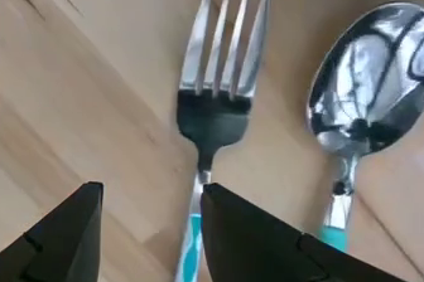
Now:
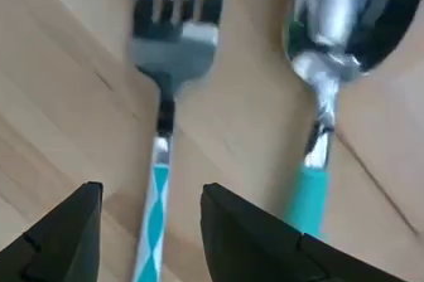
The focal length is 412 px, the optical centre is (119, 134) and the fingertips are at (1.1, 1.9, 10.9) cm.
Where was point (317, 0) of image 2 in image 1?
[338, 84]
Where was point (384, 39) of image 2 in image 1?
[400, 120]
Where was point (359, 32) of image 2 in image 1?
[376, 112]
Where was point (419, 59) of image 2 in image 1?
out of view
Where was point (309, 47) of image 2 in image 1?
[332, 121]
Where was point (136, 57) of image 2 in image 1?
[180, 121]
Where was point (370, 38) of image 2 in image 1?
[387, 118]
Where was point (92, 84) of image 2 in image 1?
[142, 142]
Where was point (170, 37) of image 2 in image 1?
[210, 106]
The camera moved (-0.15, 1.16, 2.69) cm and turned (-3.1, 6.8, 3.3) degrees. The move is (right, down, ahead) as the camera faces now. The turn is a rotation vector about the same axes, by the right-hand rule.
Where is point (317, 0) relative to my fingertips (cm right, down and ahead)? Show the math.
Match in image 1: (338, 84)
Lens distortion: small
Corrected for the turn = (338, 84) rotated by (3.1, -6.8, -3.3) degrees = (277, 54)
Shift in y = 54 - 0 = 54 px
Pixels from centre = 54 - 134 = -80 px
Depth = (focal length * move down - pixels from centre * move ahead) / shift = (412 * 1.16 - (-80) * 2.69) / 54 = (477.92 - (-215.2)) / 54 = 693.12 / 54 = 12.8 cm
Right of the camera = (x - centre x) * depth / focal length = (317 - 119) * 12.8 / 412 = 6.2 cm
Down from the camera = (y - centre y) * depth / focal length = (0 - 134) * 12.8 / 412 = -4.2 cm
Offset = (right, down, depth) - fingertips = (6.2, -4.2, 12.8) - (1.1, 1.9, 10.9) = (5.1, -6.1, 1.9) cm
Between the fingers? no
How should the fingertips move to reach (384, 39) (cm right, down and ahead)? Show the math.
Match in image 1: (400, 120)
Lens distortion: small
Corrected for the turn = (400, 120) rotated by (3.1, -6.8, -3.3) degrees = (333, 86)
Shift in x = 333 - 384 = -51 px
Pixels from centre = 333 - 119 = 214 px
Depth = (focal length * move right - pixels from centre * move ahead) / shift = (412 * (-0.15) - 214 * 2.69) / (-51) = (-61.8 - 575.66) / (-51) = -637.46 / (-51) = 12.5 cm
Right of the camera: about 8.2 cm
Down from the camera: about -2.9 cm
Offset = (right, down, depth) - fingertips = (8.2, -2.9, 12.5) - (1.1, 1.9, 10.9) = (7.1, -4.8, 1.6) cm
Between the fingers? no
